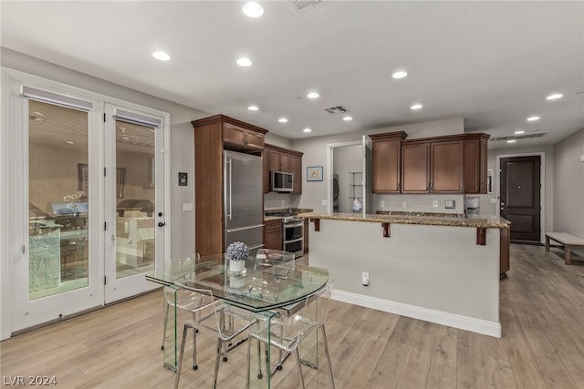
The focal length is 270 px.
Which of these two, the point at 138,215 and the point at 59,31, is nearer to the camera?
the point at 59,31

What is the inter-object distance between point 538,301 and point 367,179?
2.93 metres

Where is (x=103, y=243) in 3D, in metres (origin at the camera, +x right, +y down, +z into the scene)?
(-2.20, 0.57, 3.20)

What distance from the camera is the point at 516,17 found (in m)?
2.05

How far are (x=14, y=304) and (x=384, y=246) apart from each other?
3753 millimetres

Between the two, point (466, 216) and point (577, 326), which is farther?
point (466, 216)

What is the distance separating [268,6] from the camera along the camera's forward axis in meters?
1.96

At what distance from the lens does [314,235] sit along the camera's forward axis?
3.68m

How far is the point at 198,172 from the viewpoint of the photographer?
421cm

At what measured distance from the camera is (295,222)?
561 cm

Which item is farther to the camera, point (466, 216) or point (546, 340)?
point (466, 216)

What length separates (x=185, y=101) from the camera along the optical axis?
3.96 metres

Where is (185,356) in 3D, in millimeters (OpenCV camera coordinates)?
(-878, 1342, 2268)

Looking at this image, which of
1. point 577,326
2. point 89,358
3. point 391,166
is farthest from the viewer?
point 391,166

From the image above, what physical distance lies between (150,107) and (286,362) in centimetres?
346

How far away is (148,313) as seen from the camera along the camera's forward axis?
3.06 meters

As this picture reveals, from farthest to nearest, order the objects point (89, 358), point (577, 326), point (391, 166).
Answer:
point (391, 166) → point (577, 326) → point (89, 358)

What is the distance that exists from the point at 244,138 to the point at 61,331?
123 inches

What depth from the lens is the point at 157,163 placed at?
3779 millimetres

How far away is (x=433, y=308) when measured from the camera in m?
2.90

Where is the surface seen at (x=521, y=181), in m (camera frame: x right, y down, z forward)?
(6.19, -0.34, 7.40)

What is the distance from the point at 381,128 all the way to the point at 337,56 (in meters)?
3.12

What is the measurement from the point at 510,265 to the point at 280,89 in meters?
5.26
